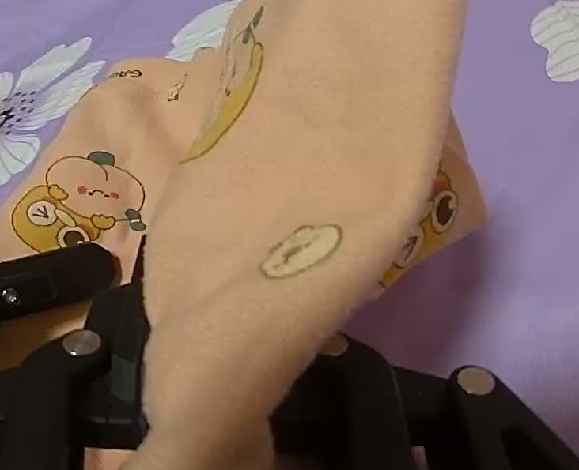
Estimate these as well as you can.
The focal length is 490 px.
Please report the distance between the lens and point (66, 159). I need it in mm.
172 mm
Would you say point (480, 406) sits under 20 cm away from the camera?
Yes
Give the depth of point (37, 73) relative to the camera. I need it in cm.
44.2 cm
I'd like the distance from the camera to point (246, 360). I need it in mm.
63 mm
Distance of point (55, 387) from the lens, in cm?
7.0 cm
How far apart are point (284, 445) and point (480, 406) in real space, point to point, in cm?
3.3 cm
